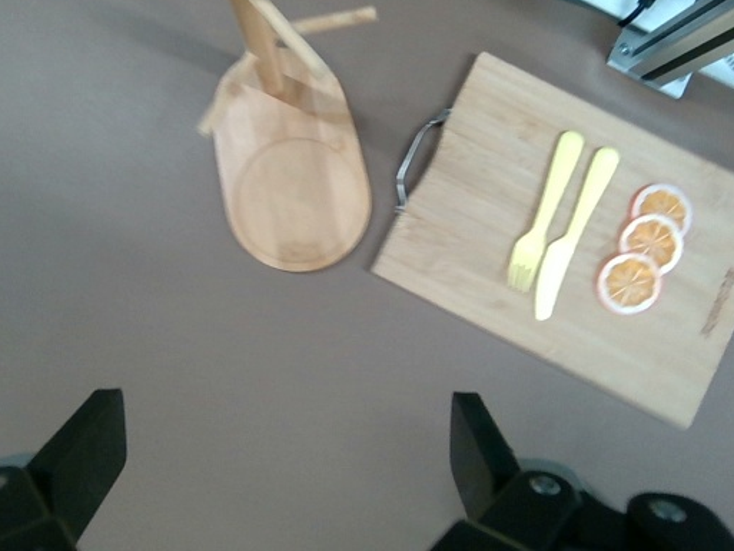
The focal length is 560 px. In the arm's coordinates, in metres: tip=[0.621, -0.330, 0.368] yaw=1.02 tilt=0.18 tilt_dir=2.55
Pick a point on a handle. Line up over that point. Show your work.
Handle: pixel (567, 153)
Going straight down, the gripper lands at: (310, 313)
Offset right in the picture: about 0.244 m
Offset up in the picture: about 0.146 m
Picture right, in the arm's axes = (cos(yaw), sin(yaw)) = (cos(1.02), sin(1.02)) = (0.523, 0.852)
Picture up, in the arm's axes = (-sin(yaw), cos(yaw)) = (-0.852, 0.523)
Move = offset right * picture right + offset up * picture up = 0.244 * (0.523, 0.852) + 0.146 * (-0.852, 0.523) = (0.003, 0.284) m
Goal = tip + move = (0.621, -0.330) + (0.003, 0.284) = (0.624, -0.046) m
Distance to move = sqrt(0.003^2 + 0.284^2) = 0.284 m
Lined up before moving (within 0.02 m)? 0.284 >= 0.02, so no
